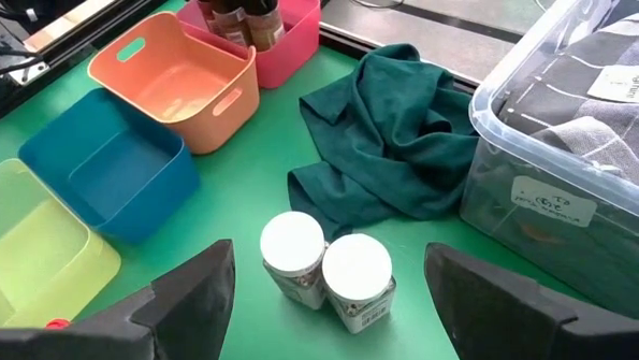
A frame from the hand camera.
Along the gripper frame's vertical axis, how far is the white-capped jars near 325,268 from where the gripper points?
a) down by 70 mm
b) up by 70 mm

a)

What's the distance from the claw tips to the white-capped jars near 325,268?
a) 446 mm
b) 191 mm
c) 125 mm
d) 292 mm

c)

